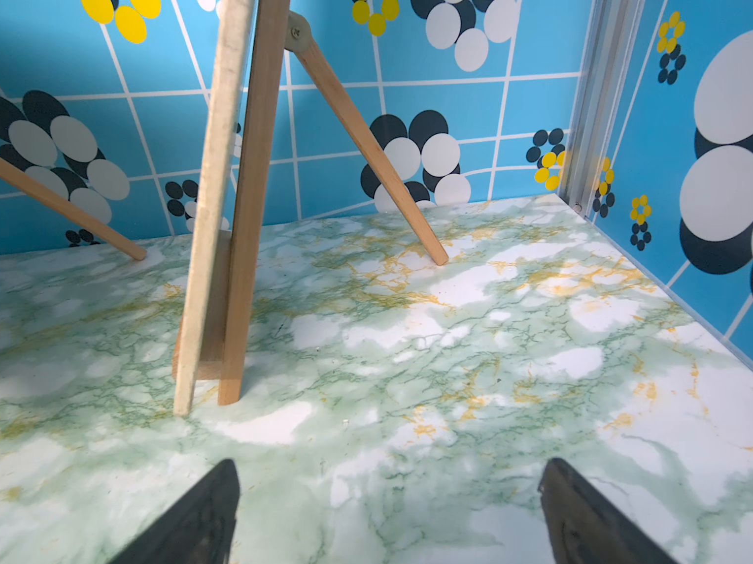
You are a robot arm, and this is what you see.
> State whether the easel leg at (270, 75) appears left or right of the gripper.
left
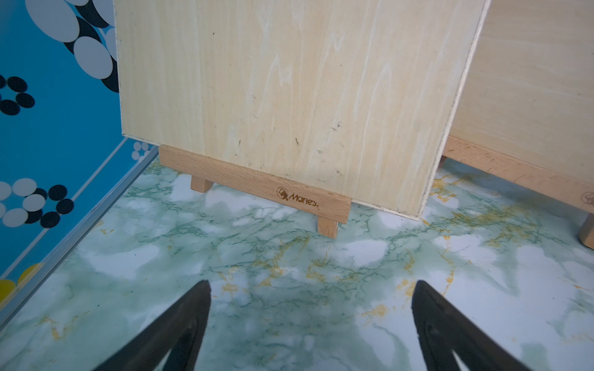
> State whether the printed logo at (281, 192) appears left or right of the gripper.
left
